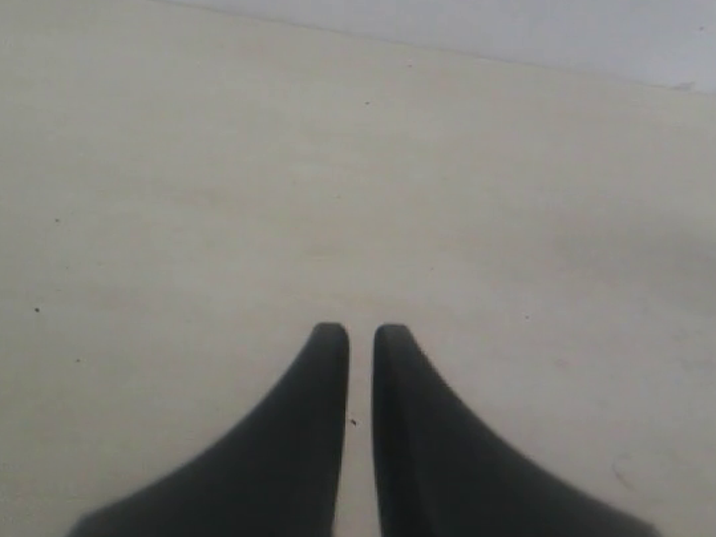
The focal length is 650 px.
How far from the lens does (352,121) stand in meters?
0.525

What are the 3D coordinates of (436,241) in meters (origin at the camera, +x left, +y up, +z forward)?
(-0.051, 0.018, 0.422)

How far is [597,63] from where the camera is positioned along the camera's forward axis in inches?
26.62

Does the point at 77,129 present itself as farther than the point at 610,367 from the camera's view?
Yes

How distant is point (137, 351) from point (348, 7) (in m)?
0.446

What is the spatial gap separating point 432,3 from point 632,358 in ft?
1.374

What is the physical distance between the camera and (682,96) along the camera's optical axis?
65.9cm

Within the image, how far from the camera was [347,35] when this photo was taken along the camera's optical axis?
655mm

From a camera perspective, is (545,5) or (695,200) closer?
(695,200)

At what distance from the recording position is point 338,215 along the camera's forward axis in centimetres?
42.7

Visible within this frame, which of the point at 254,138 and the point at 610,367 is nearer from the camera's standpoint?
the point at 610,367

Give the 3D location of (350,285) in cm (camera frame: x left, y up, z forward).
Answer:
(0.5, -1.0, 38.0)

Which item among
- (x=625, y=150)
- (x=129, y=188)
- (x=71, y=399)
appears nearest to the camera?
(x=71, y=399)

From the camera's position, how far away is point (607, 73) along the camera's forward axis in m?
0.677

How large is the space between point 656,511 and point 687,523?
0.014 meters

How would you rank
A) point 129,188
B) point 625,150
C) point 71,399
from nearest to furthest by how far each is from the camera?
point 71,399 → point 129,188 → point 625,150

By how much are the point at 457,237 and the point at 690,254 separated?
0.166 m

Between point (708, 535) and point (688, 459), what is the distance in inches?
1.49

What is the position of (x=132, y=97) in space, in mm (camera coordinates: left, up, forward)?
(175, 132, 504)

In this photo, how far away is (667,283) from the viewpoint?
1.391 feet

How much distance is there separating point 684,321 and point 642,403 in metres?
0.082

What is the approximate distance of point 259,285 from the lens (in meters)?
0.370

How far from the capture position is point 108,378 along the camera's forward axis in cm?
31.2
